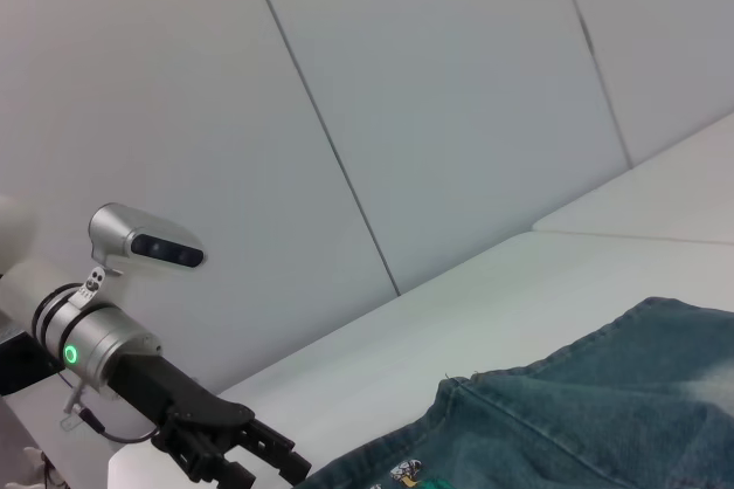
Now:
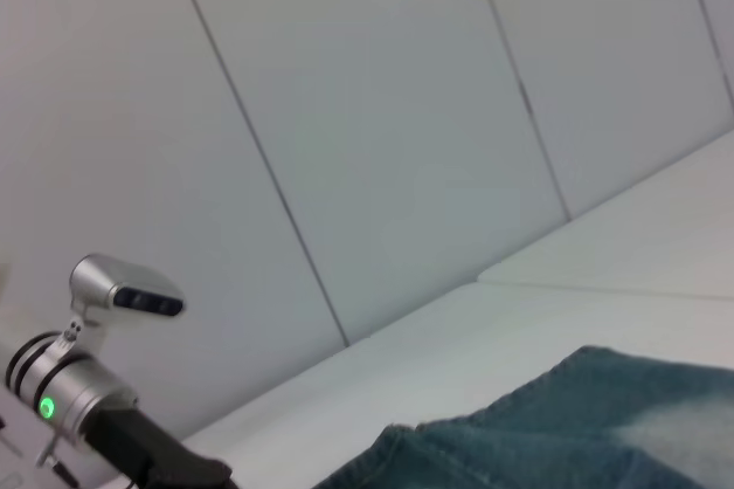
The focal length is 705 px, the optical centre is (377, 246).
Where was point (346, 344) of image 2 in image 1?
[397, 293]
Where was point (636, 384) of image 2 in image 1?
[706, 337]
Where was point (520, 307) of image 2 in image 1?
[579, 257]
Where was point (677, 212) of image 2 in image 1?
out of view
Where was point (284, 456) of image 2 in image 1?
[337, 403]
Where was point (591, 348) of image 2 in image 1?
[657, 299]
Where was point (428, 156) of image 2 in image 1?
[483, 100]
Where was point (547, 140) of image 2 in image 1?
[610, 83]
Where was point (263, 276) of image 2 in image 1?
[314, 225]
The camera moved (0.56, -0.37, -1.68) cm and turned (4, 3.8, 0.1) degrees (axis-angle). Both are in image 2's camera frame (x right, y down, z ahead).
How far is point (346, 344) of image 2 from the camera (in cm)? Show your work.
Match in image 1: (397, 293)
Lens distortion: small
Corrected for the turn = (397, 293) rotated by (-4, -3.8, -0.1) degrees = (350, 343)
Parallax in x = 350 - 346 = 4 px, too small to triangulate
Estimated depth ≈ 93.7 cm
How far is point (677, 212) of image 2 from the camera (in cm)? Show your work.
Match in image 1: out of view, so can't triangulate
Estimated depth ≈ 88.8 cm
